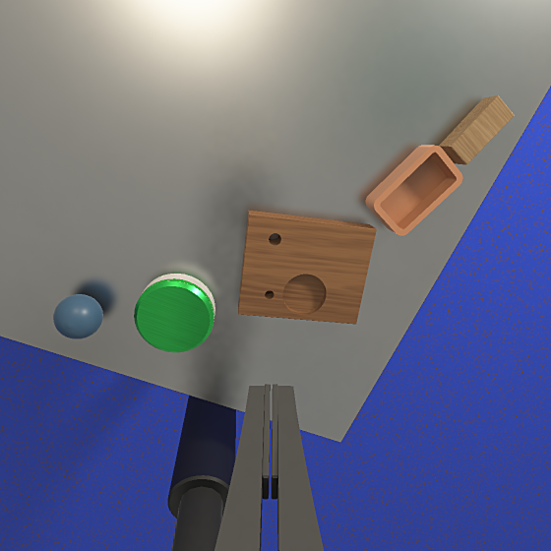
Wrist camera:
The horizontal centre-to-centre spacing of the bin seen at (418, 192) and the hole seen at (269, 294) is 7.5 inches.
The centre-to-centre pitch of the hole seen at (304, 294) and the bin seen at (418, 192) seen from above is 6.3 inches.
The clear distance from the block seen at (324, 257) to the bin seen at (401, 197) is 0.4 inches.
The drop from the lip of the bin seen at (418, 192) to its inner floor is 0.9 inches.
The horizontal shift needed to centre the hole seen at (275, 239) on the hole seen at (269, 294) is 2.5 inches.
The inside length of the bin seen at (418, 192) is 3.0 inches.
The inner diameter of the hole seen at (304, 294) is 1.9 inches.
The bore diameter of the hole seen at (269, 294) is 0.4 inches.
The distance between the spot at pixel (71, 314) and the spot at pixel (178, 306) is 4.2 inches.
